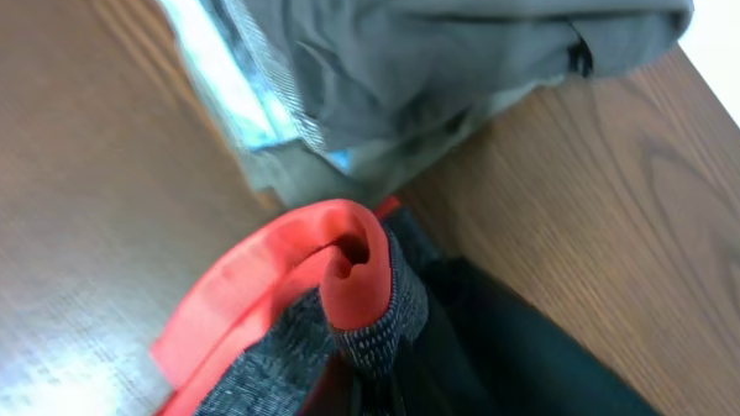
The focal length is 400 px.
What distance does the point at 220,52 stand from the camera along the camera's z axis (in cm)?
18.7

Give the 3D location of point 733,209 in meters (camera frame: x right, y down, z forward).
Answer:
(0.310, 0.001, 0.333)

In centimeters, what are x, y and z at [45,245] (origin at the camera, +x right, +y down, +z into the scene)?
(-15.8, 1.8, 19.5)

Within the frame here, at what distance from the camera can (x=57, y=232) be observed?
0.20 metres

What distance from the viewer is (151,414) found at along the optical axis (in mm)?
197

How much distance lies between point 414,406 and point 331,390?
14mm

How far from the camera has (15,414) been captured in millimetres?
183

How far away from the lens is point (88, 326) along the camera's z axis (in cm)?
19.5

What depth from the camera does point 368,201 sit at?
0.782 feet

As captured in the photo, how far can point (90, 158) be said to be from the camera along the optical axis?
0.675 ft

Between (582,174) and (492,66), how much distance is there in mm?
150

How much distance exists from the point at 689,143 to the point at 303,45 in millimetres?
335

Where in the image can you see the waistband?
[274, 288]

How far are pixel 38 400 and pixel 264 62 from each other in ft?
0.62

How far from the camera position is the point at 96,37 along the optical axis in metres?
0.21

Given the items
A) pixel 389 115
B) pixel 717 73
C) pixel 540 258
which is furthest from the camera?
pixel 717 73

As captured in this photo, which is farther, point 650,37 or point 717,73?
point 717,73

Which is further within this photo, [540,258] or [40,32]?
[540,258]
